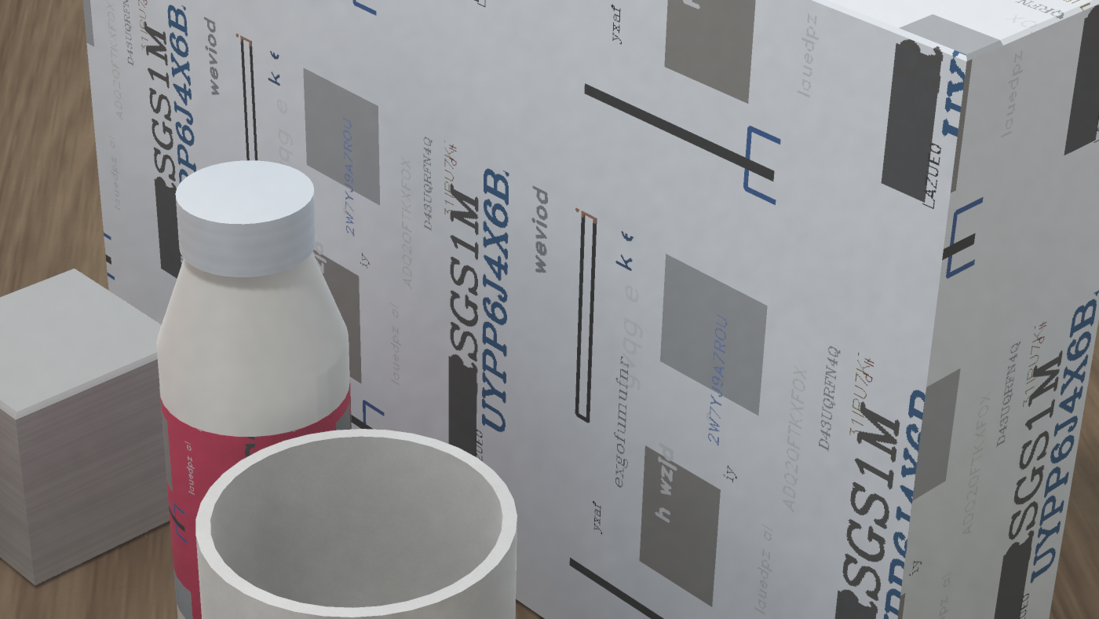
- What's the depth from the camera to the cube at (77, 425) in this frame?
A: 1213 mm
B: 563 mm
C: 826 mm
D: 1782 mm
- B
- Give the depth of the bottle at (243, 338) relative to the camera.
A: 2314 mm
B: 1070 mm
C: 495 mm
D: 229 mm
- C
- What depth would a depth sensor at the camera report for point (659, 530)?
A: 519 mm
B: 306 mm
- A
